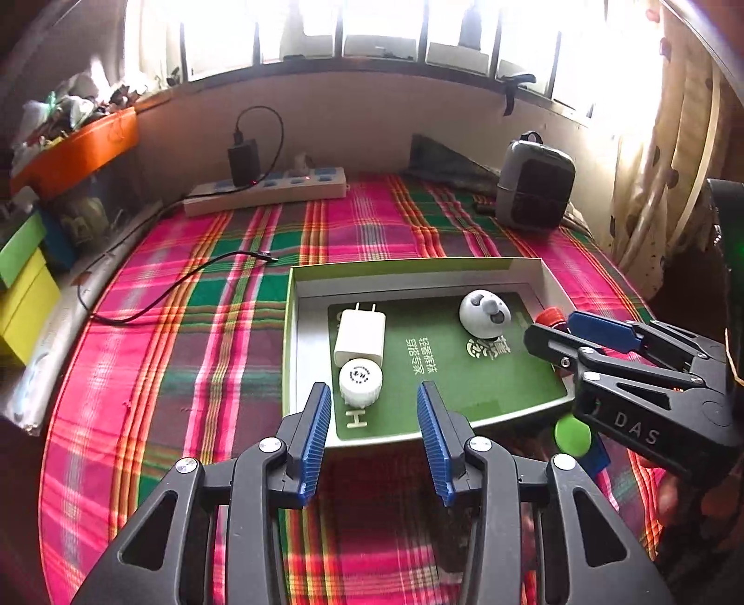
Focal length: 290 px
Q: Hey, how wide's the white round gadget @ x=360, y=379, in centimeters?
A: approximately 2.6cm
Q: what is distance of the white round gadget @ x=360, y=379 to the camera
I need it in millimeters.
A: approximately 175mm
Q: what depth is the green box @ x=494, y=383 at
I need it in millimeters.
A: approximately 198mm
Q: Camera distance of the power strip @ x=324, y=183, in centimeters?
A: approximately 37.5cm
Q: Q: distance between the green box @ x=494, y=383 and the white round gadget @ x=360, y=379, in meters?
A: approximately 0.102m
